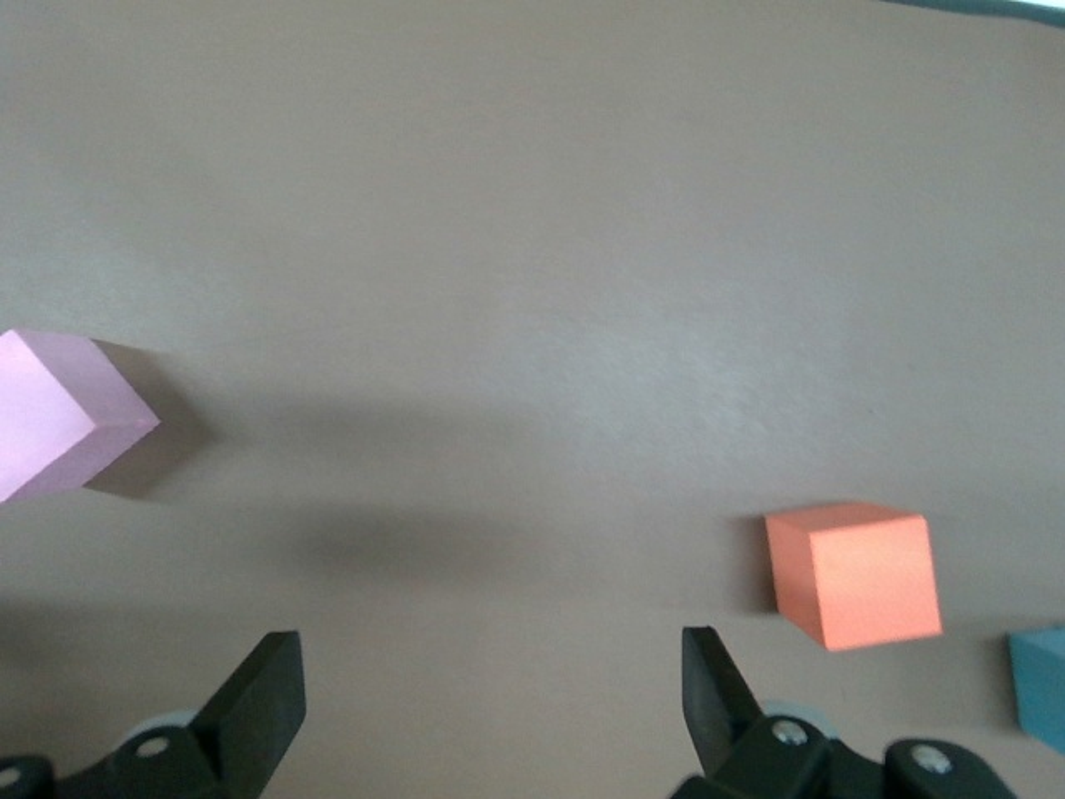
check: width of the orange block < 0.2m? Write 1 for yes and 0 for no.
1
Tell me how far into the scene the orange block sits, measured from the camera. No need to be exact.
The orange block appears at a camera distance of 0.32m.
